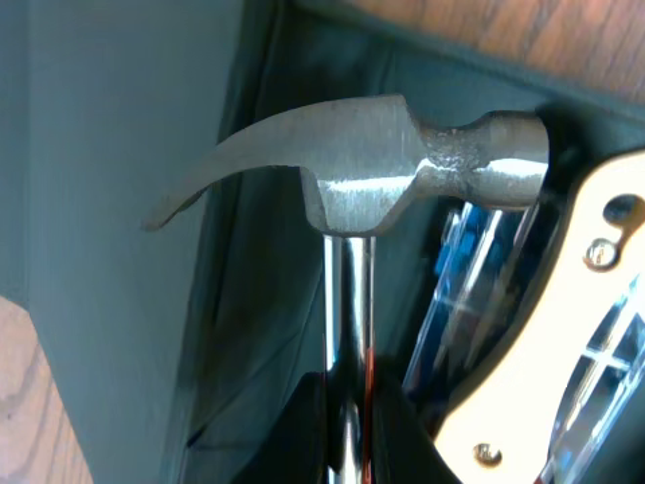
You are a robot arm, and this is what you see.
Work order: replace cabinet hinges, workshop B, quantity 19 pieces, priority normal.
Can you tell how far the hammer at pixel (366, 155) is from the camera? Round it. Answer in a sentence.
That's 7cm.

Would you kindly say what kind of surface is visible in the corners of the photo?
A brown wood-grain surface

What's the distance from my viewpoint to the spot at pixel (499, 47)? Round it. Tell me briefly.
About 14cm.

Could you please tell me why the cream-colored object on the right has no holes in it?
It actually does have a hole, which is visible near its upper end.

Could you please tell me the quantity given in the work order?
19 pieces

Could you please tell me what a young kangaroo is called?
A joey

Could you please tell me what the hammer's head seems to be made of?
Metal, probably steel

